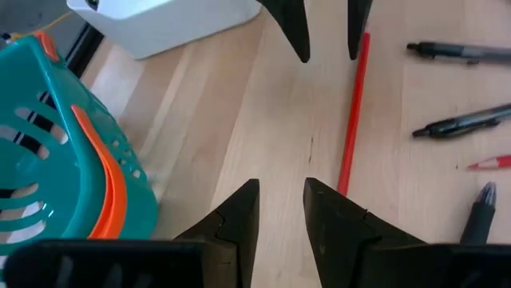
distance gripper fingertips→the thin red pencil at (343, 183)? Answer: 0.100 m
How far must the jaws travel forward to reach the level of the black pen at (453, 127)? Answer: 0.081 m
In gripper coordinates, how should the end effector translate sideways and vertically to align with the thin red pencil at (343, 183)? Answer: right by 0.054 m / down by 0.036 m
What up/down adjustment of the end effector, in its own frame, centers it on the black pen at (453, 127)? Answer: up by 0.006 m
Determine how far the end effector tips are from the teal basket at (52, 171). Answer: 0.287 m
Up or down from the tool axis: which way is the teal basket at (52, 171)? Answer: down
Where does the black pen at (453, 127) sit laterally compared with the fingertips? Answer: right by 0.130 m
